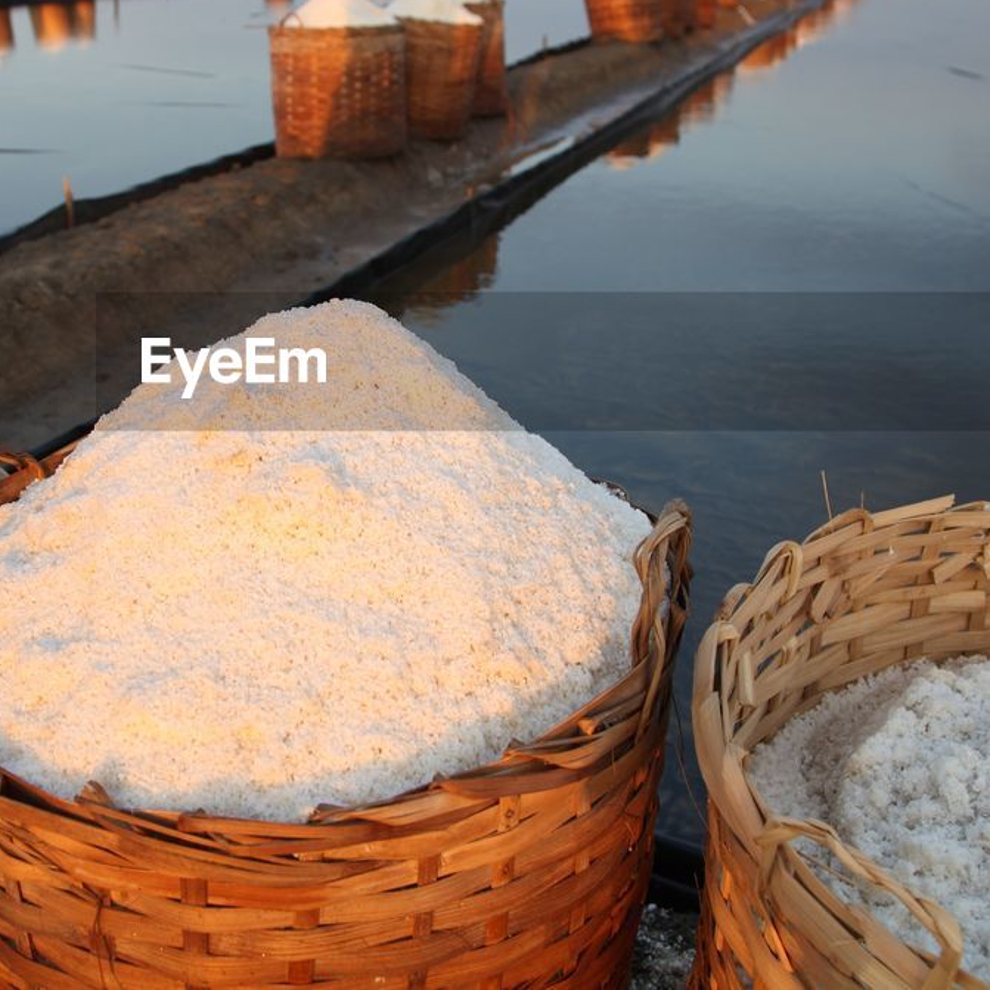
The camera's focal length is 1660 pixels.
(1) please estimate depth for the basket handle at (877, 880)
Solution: Around 820 millimetres.
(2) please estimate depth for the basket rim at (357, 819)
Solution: Around 935 millimetres.
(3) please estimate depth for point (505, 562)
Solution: Around 1177 millimetres.
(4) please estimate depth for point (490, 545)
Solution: Around 1186 millimetres.
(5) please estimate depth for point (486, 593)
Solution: Around 1141 millimetres.
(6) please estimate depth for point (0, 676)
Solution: Around 1125 millimetres.
